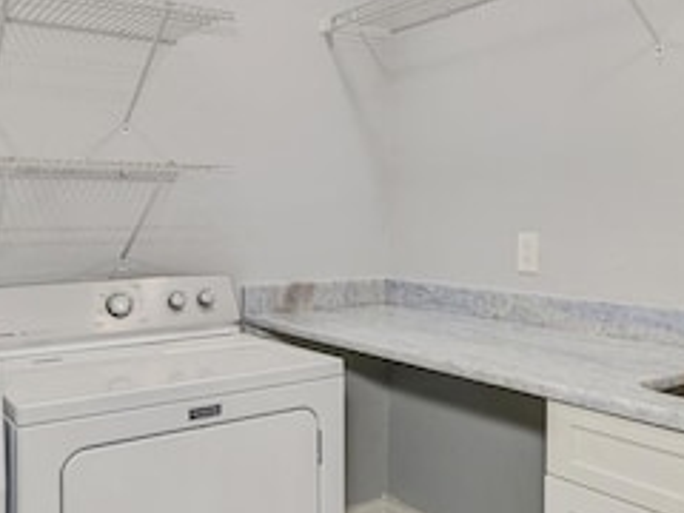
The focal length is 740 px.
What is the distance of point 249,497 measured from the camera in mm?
1671

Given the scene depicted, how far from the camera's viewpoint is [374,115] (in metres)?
2.87

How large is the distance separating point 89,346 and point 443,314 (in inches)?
47.3

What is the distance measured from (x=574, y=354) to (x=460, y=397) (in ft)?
2.55

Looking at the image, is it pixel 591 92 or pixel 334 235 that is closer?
pixel 591 92

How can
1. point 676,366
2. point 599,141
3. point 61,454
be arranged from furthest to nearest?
point 599,141 > point 676,366 > point 61,454

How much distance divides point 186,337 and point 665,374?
50.2 inches

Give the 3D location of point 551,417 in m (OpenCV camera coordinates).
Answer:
(0.43, 0.33, 1.58)

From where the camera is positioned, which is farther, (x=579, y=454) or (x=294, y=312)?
(x=294, y=312)

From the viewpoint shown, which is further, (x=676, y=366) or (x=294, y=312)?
(x=294, y=312)

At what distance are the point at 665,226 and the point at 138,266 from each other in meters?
1.55

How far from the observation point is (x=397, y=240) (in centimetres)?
290

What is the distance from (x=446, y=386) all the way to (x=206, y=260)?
0.96 m

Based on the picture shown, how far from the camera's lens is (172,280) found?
7.42ft

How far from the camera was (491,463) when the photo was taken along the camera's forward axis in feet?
8.20

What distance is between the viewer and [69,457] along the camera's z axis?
4.74 ft

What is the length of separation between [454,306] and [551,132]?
0.69 metres

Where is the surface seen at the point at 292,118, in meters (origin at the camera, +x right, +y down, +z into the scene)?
(-0.19, -0.51, 2.65)

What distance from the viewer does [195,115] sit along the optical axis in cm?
242

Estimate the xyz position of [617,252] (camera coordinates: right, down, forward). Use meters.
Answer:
(0.77, -0.02, 2.12)

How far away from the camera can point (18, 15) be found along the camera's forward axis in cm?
205

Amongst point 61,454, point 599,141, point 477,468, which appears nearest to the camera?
point 61,454

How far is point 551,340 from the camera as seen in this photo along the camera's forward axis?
212 centimetres
